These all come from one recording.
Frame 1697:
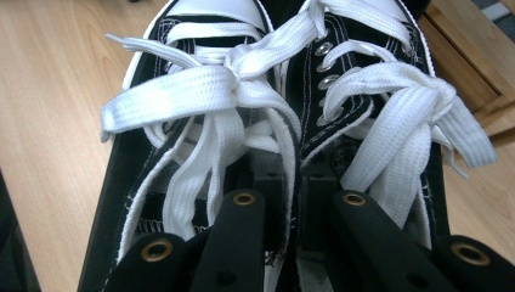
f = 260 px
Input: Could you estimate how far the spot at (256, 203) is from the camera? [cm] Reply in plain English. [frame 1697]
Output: That's 7 cm.
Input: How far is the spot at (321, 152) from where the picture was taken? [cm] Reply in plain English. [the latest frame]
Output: Maybe 10 cm.
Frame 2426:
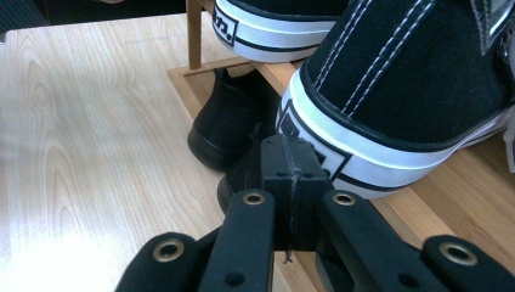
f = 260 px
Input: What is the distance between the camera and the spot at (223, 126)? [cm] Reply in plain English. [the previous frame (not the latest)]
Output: I'd say 8 cm.
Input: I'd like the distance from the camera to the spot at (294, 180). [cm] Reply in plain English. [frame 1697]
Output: Roughly 9 cm.
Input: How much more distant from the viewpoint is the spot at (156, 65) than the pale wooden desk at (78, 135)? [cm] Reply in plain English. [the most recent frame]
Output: The spot at (156, 65) sits 11 cm further back.
